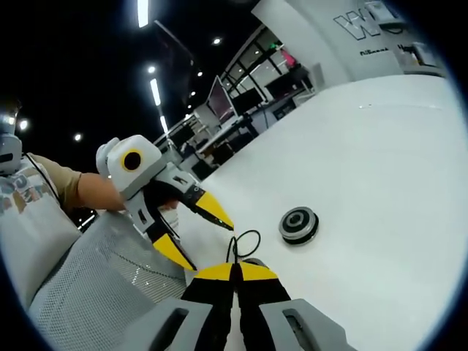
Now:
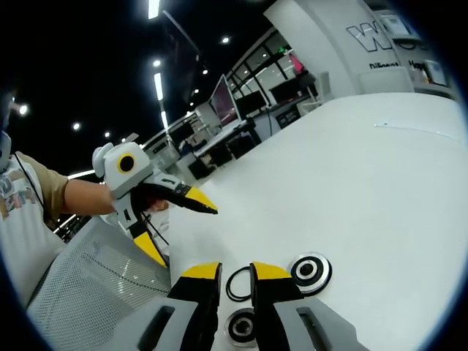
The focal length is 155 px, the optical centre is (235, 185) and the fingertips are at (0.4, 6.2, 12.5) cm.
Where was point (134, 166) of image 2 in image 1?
[142, 162]
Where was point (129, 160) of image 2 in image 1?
[135, 156]
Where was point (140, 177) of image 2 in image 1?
[150, 173]
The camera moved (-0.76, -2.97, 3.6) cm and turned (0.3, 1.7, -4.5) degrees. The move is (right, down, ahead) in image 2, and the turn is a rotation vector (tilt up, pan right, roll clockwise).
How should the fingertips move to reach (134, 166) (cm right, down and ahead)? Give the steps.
Match in image 1: (142, 162)
Lens distortion: too large to triangulate
Depth by eye ≈ 18.7 cm
Right of the camera ≈ -14.4 cm
Down from the camera ≈ -2.8 cm
From the fingertips = (right, down, depth) - fingertips = (-14.4, -2.8, 18.7) - (0.4, 6.2, 12.5) = (-14.8, -9.0, 6.2) cm
If I closed now, would that point be between the fingertips? no
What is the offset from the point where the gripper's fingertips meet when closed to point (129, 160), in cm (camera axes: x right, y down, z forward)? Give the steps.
Match in image 1: (135, 156)
Lens distortion: too large to triangulate
Depth by eye ≈ 17.8 cm
Right of the camera ≈ -14.8 cm
Down from the camera ≈ -3.5 cm
From the fingertips = (right, down, depth) - fingertips = (-14.8, -3.5, 17.8) - (0.4, 6.2, 12.5) = (-15.2, -9.7, 5.3) cm
If I closed now, would that point be between the fingertips? no
